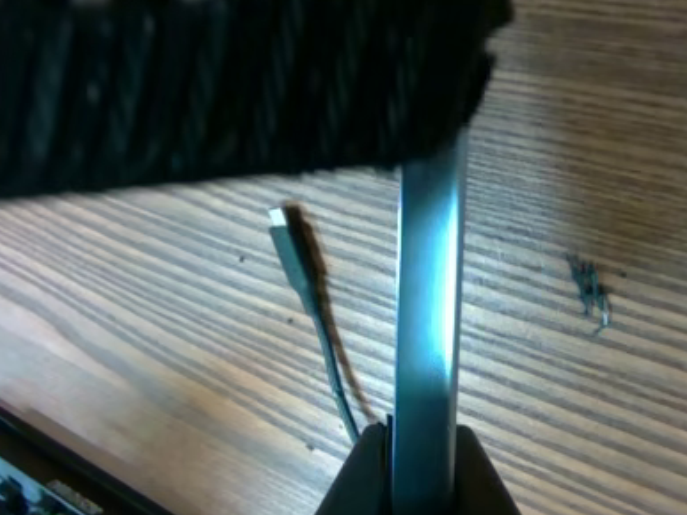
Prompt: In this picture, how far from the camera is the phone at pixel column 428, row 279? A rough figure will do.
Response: 6 centimeters.

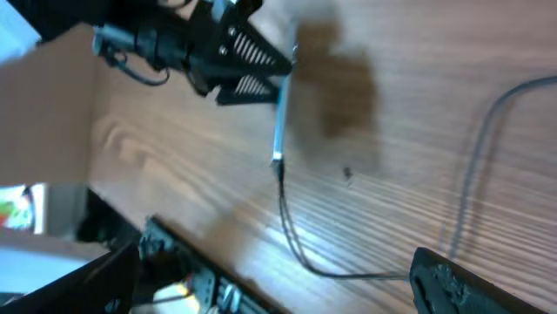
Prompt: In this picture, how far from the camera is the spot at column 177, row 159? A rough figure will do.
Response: 55 centimeters.

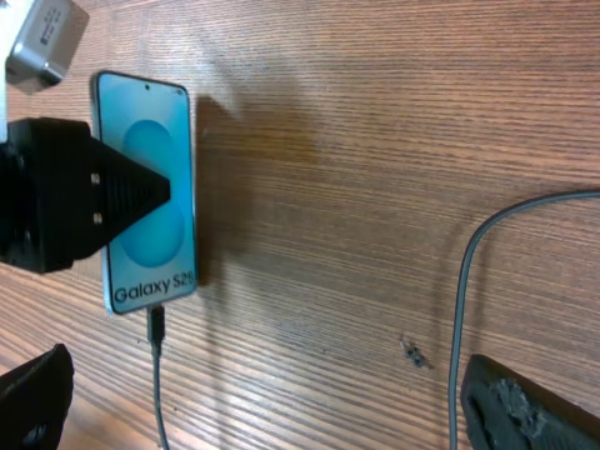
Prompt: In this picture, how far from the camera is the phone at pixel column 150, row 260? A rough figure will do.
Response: 25 centimeters.

